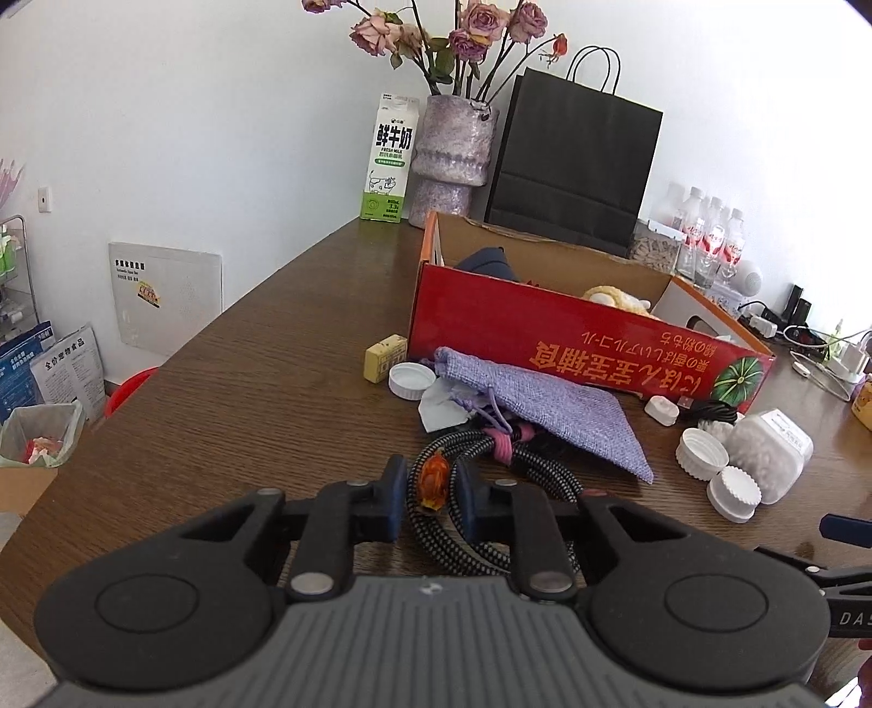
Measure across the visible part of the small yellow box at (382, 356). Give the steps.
Real span ~ 3.6 cm
Opposite edges: (363, 375), (403, 337)
Span in pixels = sqrt((403 - 363)**2 + (375 - 337)**2) = 55 px
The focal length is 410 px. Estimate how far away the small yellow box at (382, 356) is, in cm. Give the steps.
Depth = focal length * real span / span in pixels = 410 * 3.6 / 55 = 26.8 cm
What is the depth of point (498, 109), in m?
0.593
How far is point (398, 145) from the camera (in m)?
0.619
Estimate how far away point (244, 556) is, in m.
0.063
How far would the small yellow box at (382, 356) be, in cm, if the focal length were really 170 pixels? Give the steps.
Depth = focal length * real span / span in pixels = 170 * 3.6 / 55 = 11.1 cm
